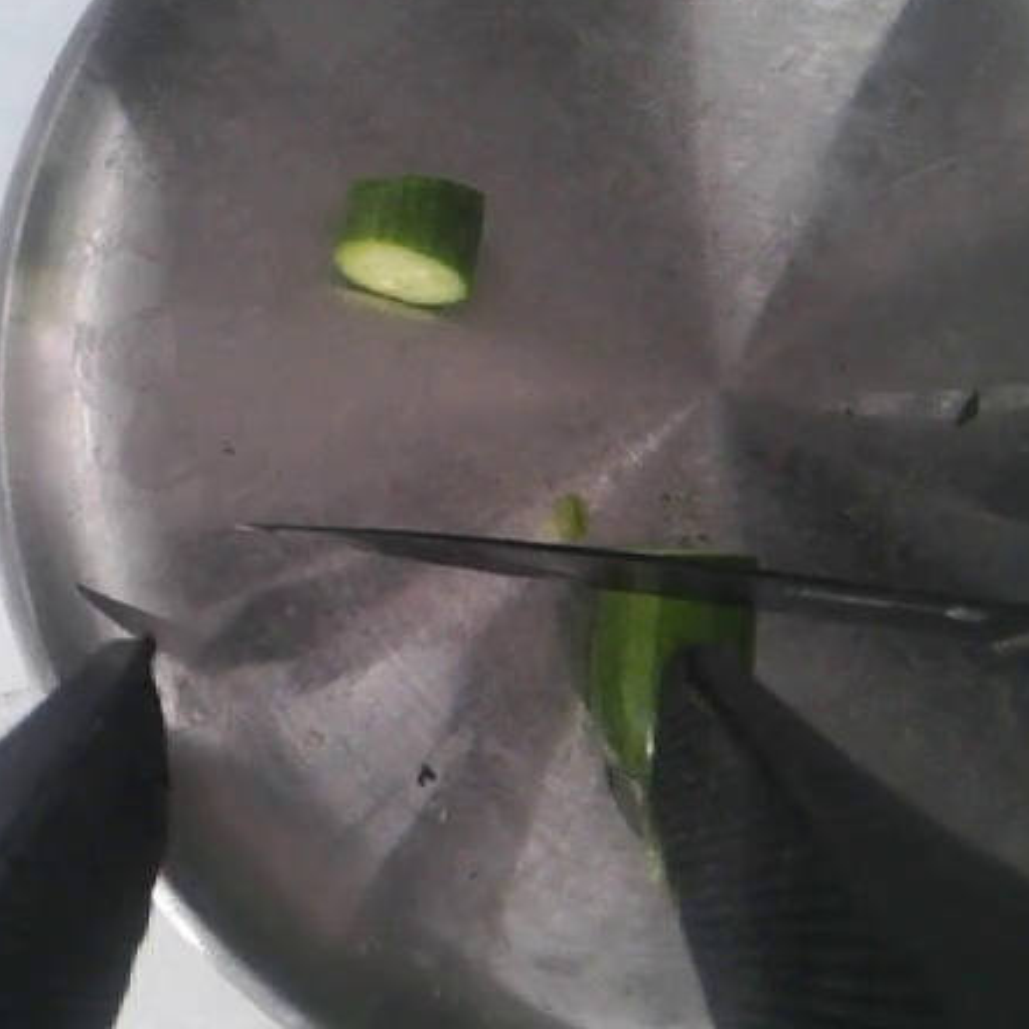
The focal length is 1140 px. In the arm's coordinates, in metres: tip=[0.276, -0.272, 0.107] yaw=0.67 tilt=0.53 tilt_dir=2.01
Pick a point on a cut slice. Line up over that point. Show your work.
Cut slice: pixel (408, 238)
Where the gripper would land: (350, 677)
Error right in the image ≈ 0.005 m
Error up in the image ≈ 0.065 m
Image right, in the arm's axes = (cos(yaw), sin(yaw)) = (cos(0.67), sin(0.67)) = (0.784, 0.621)
Image up, in the arm's axes = (-sin(yaw), cos(yaw)) = (-0.621, 0.784)
Move = error right × image right + error up × image up = 0.005 × (0.784, 0.621) + 0.065 × (-0.621, 0.784) = (-0.036, 0.054) m
Goal = tip + move = (0.276, -0.272) + (-0.036, 0.054) = (0.240, -0.218) m
Distance to move = √((-0.036)² + 0.054²) = 0.065 m
Lined up before moving (within 0.02 m)? 0.065 ≥ 0.02, so no
